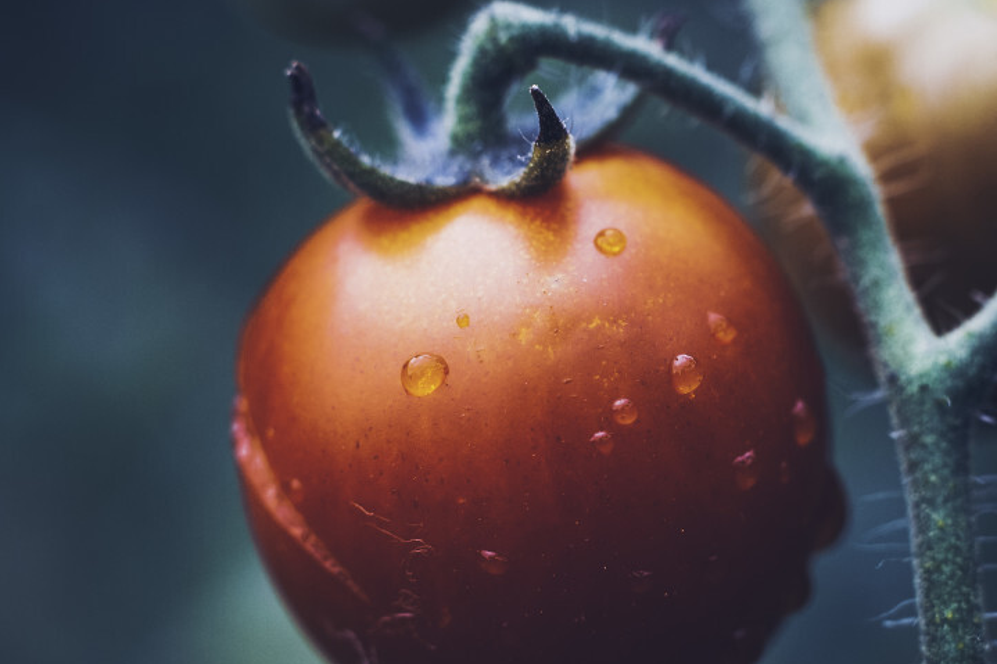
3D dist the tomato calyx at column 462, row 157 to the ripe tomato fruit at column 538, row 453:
0.7 inches.
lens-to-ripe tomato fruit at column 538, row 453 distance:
3.6 inches.
